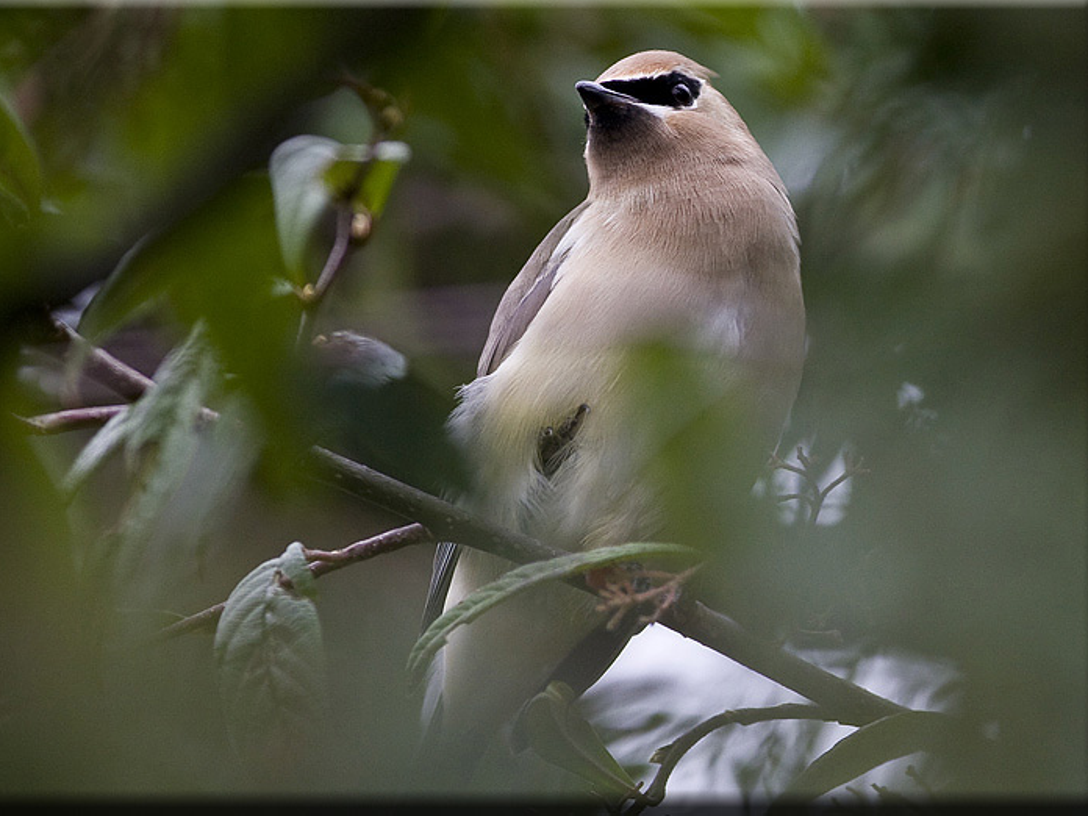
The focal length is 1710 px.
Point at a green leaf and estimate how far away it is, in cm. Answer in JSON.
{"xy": [516, 586], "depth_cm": 28.8}
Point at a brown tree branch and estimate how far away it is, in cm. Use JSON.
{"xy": [682, 615], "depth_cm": 32.0}
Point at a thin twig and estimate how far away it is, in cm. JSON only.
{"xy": [316, 571], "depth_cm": 31.8}
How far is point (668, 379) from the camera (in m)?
0.26
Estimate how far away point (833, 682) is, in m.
0.31
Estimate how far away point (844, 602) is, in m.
0.28
